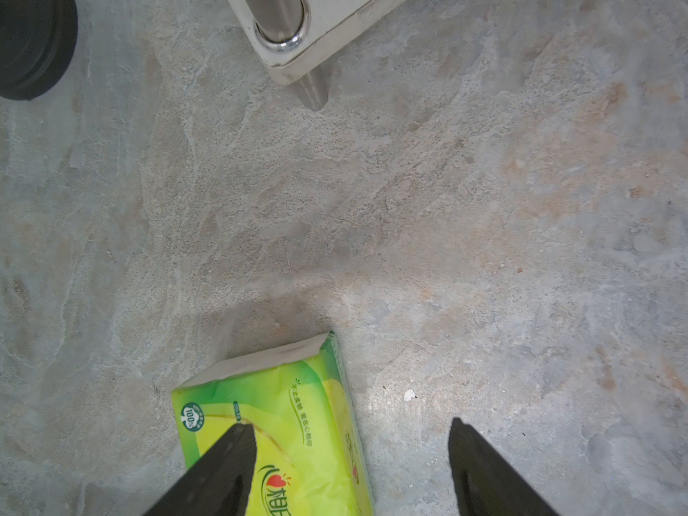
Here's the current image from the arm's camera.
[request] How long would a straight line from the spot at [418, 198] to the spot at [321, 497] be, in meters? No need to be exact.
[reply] Estimated: 0.18 meters.
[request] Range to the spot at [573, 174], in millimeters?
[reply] Its depth is about 191 millimeters.
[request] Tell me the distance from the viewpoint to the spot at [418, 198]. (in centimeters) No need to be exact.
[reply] Close to 21 centimeters.
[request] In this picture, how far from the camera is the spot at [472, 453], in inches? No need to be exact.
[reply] The camera is 3 inches from the spot at [472, 453].
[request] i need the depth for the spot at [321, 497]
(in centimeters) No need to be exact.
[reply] About 15 centimeters.
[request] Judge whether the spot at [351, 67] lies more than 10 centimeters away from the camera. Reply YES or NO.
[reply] YES
